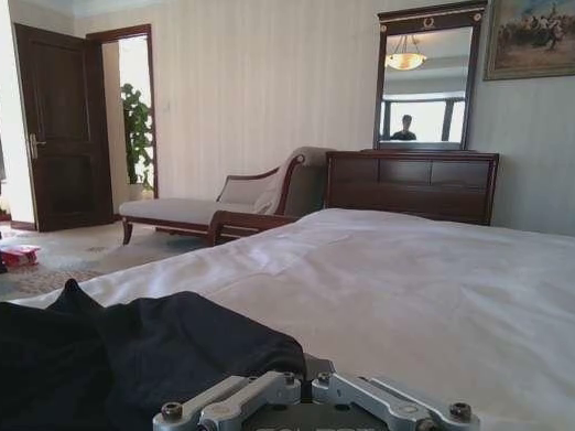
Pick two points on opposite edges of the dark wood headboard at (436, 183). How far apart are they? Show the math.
Physical span ~ 112.7 cm
Edge pixels: (329, 172), (494, 189)
Span in pixels = sqrt((494 - 329)**2 + (189 - 172)**2) = 166 px
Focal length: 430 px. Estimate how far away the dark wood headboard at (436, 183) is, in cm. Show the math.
Depth = focal length * physical span / span in pixels = 430 * 112.7 / 166 = 291.9 cm
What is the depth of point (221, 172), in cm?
423.8
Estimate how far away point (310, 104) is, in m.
3.68
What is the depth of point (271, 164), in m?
3.97
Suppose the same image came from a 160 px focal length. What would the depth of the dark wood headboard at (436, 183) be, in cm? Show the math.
Depth = focal length * physical span / span in pixels = 160 * 112.7 / 166 = 108.6 cm
